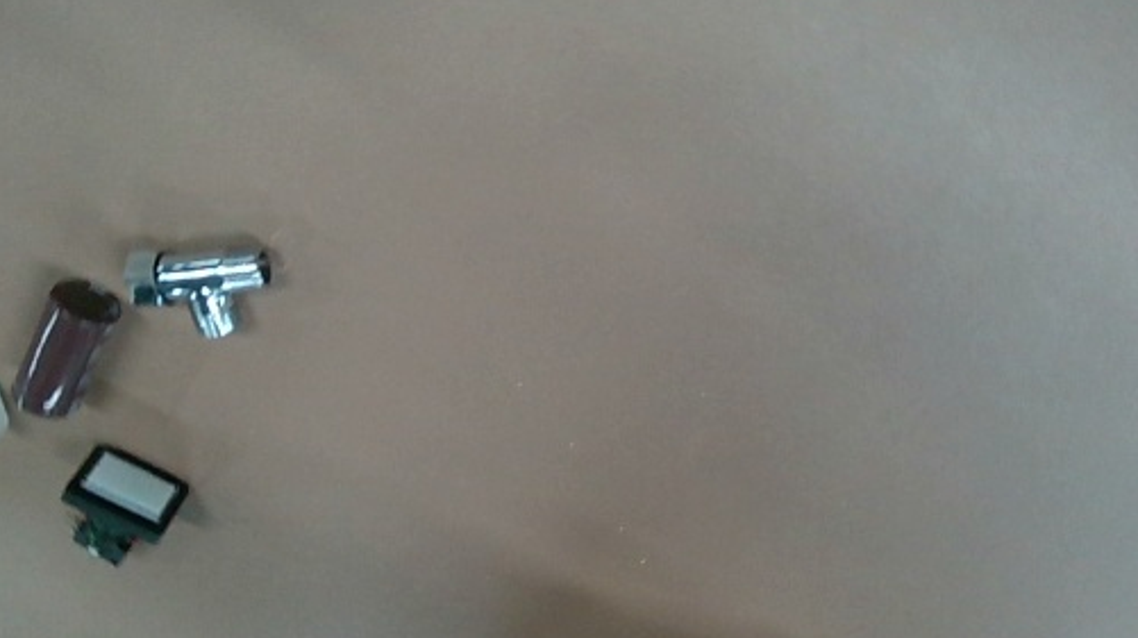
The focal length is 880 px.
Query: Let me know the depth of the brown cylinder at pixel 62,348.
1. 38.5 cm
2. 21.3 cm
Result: 1
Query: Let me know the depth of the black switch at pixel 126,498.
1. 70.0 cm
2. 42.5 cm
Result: 2
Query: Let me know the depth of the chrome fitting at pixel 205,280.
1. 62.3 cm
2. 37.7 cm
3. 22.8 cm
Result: 2
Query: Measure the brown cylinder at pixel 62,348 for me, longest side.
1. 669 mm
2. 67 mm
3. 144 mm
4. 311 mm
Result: 2
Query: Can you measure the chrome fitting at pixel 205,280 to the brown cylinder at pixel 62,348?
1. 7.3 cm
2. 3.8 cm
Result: 1
